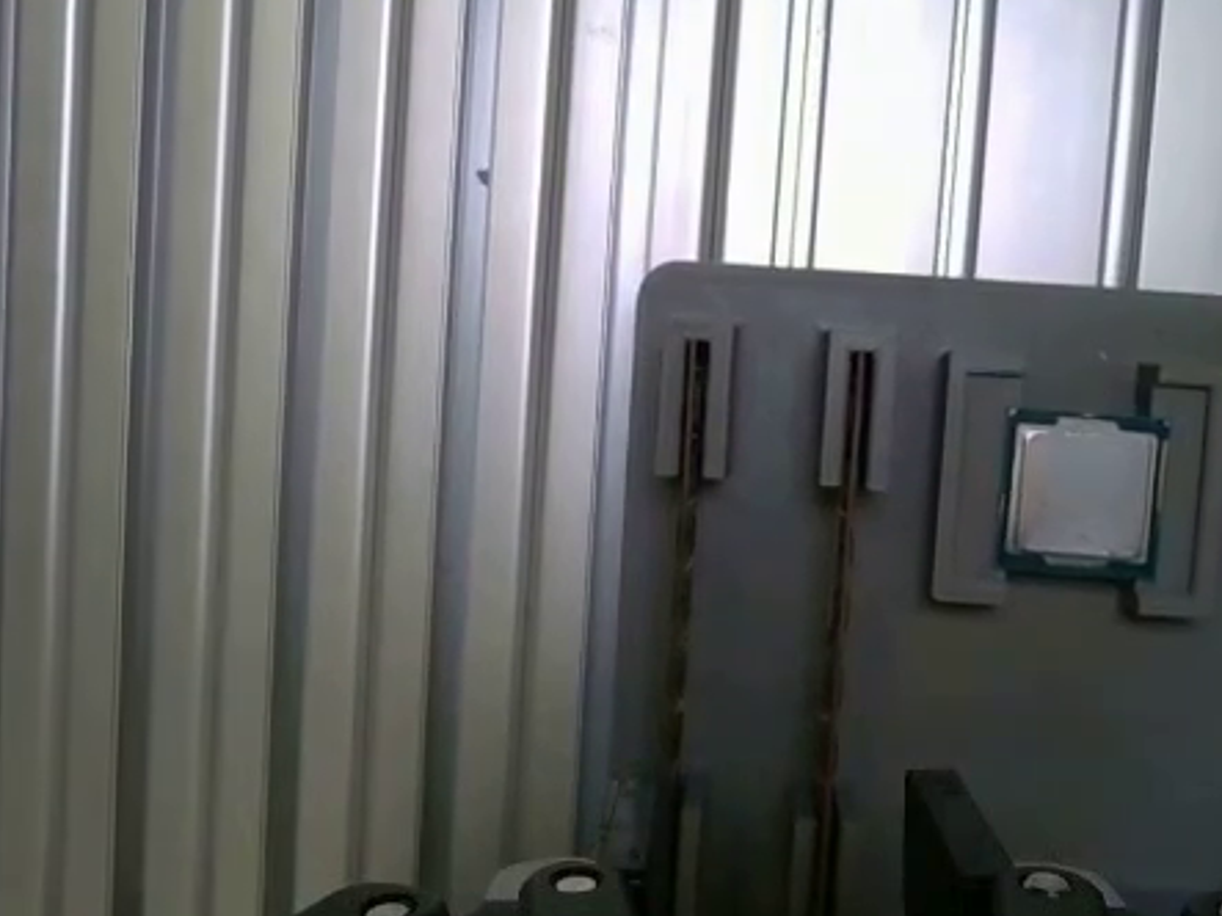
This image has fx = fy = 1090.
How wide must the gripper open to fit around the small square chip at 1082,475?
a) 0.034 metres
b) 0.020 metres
a) 0.034 metres
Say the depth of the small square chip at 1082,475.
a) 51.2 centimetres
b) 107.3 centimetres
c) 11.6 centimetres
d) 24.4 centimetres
d) 24.4 centimetres
